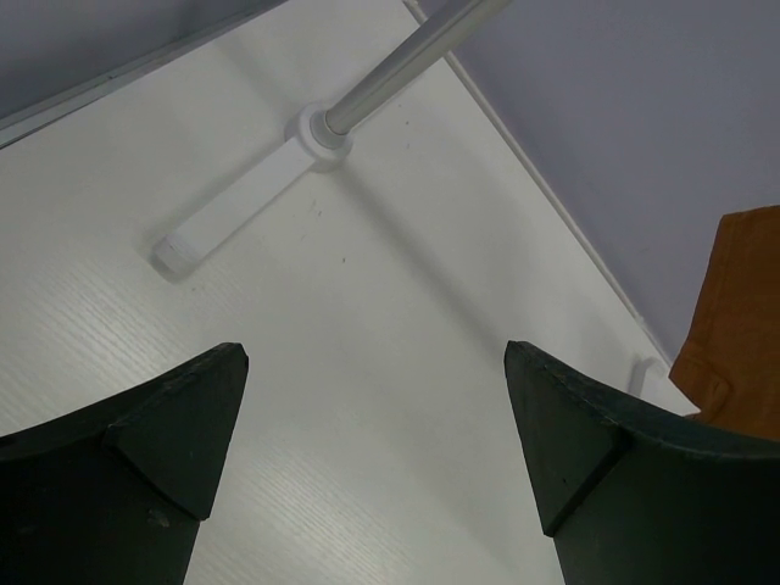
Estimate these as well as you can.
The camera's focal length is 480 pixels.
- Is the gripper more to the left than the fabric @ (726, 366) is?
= yes
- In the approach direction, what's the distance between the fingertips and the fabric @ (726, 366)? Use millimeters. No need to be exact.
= 129
